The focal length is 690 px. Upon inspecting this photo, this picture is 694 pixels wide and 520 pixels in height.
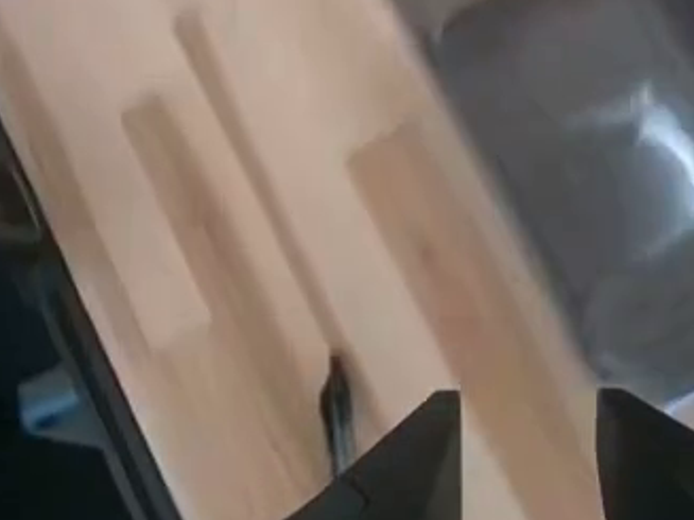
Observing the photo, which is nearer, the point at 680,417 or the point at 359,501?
the point at 359,501

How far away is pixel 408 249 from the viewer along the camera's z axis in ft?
1.018

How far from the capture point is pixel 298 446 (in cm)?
31.4

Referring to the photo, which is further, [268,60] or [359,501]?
[268,60]

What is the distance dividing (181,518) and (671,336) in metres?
0.234

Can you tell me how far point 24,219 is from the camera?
346 mm

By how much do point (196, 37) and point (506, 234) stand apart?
0.178 m

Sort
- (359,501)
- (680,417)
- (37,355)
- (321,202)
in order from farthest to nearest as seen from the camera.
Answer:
(37,355) → (321,202) → (680,417) → (359,501)

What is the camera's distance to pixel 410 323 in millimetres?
306

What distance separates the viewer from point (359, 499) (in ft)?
0.226

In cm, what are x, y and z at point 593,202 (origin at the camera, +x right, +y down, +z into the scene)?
(10.7, -2.5, 28.8)

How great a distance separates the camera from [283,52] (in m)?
0.338

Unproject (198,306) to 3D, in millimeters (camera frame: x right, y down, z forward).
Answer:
(-67, 22, 335)

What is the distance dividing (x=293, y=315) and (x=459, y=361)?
0.079m

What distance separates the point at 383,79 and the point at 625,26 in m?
0.111

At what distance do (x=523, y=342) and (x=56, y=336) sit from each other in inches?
8.65

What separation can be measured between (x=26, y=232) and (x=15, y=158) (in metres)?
0.048

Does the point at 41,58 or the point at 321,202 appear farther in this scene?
the point at 41,58

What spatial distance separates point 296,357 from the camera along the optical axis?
31.9 centimetres

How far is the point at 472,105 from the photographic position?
1.014 ft

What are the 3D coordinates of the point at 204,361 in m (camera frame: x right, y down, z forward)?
(-0.064, 0.047, 0.331)

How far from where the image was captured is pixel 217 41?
13.70 inches

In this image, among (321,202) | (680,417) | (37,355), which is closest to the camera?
(680,417)
